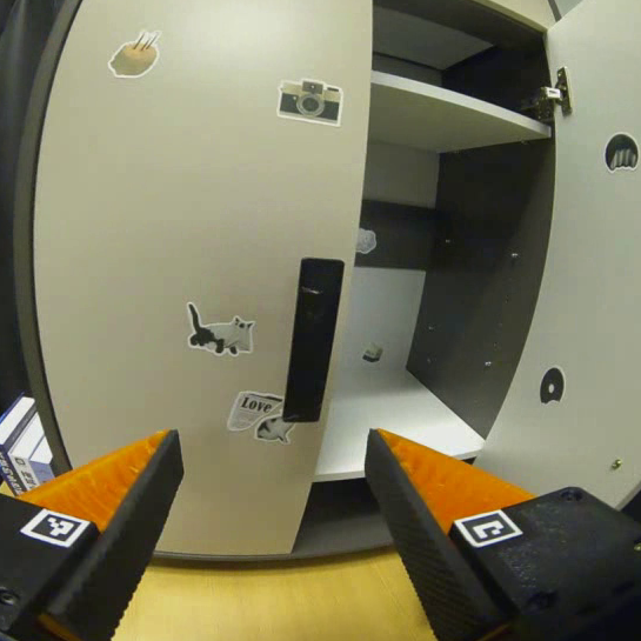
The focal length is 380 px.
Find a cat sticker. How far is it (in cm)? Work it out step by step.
Pixel: (221, 339)
Edges: (191, 325), (252, 343)
Apparent size = √((252 − 191)² + (343 − 325)²) = 64 px
Real size ≈ 5.0 cm
Depth = focal length × real size ÷ apparent size = 380 × 5.0 ÷ 64 = 29.7 cm
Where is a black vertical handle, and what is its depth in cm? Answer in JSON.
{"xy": [320, 276], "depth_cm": 24.6}
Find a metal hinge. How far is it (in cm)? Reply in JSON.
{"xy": [551, 94], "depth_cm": 28.5}
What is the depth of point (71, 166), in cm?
23.8
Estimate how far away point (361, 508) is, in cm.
51.1
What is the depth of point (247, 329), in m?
0.28
